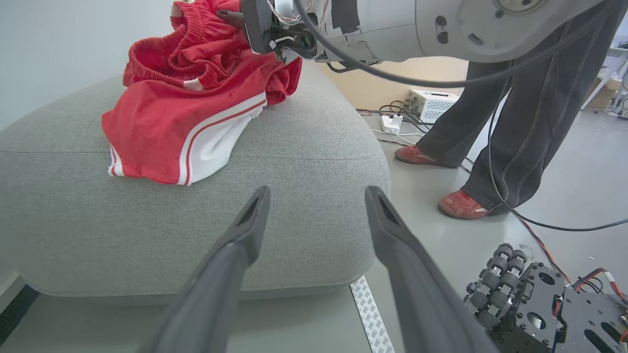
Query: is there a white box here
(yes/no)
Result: Yes.
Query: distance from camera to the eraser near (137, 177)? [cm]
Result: Not in the image.
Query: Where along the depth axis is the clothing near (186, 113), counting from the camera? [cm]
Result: 26.9 cm.
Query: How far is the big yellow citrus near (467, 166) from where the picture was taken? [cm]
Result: No big yellow citrus in view.
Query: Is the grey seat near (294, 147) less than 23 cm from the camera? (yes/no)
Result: No.
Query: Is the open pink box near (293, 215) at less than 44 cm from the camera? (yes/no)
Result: Not in the image.
